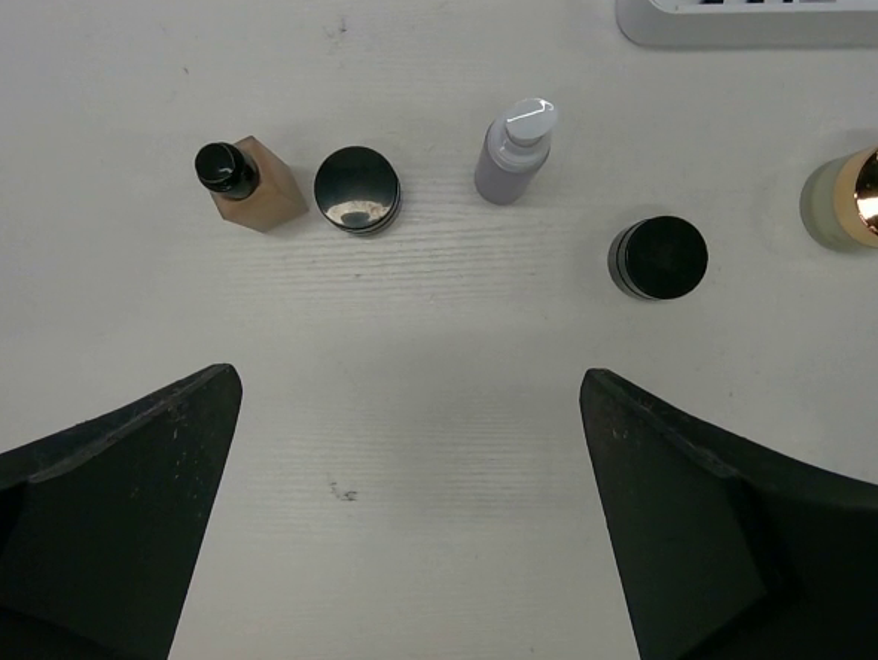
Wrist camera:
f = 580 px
**In which direction, rightward or leftward from the camera, would a sideways sweep of the black compact located at [356, 182] bring it into contact with the white bottle located at [515, 152]?
1) leftward
2) rightward**
2) rightward

**If a laser pointer's dot moved from the white bottle located at [515, 152] to the black compact located at [356, 182] on a screen displaying this picture, would it travel right or left?
1) right
2) left**
2) left

